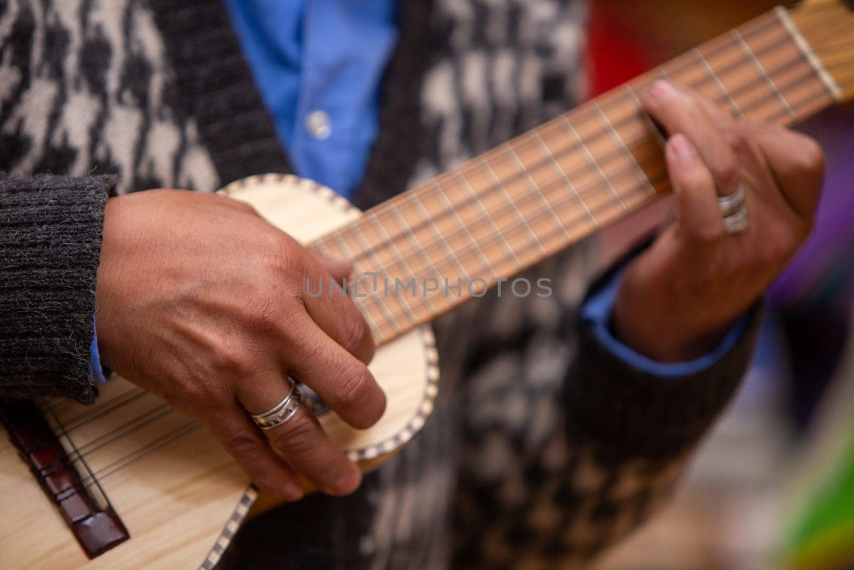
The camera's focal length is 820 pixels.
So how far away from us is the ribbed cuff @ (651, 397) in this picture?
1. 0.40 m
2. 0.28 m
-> 1
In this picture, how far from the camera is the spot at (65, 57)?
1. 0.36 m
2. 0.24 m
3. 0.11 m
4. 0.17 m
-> 1
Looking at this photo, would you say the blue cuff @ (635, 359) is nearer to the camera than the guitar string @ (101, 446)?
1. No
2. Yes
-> 1
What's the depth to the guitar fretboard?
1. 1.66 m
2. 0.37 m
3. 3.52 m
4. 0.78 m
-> 2
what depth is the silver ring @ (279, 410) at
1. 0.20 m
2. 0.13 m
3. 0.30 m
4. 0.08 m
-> 3
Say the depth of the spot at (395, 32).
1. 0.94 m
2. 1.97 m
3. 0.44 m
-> 3
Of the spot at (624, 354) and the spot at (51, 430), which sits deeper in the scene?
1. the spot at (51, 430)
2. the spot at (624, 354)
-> 2
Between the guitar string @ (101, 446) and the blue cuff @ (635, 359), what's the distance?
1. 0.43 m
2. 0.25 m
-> 2
